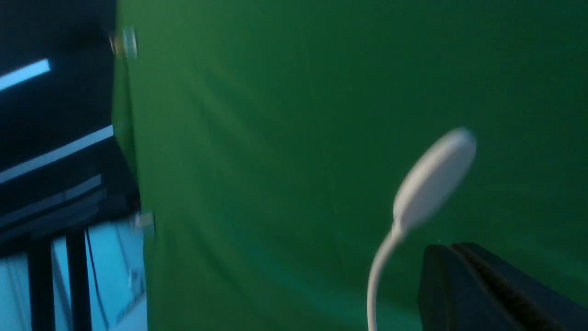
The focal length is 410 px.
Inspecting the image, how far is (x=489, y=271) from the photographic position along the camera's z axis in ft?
0.32

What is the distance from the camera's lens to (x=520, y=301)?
0.08 metres

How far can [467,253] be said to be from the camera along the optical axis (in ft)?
0.34

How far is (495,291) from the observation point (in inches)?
3.58

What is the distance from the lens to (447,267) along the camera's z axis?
10.0 cm

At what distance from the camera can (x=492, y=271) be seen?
96 millimetres

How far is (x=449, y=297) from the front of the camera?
8.9 cm

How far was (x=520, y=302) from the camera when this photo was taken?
0.08 meters
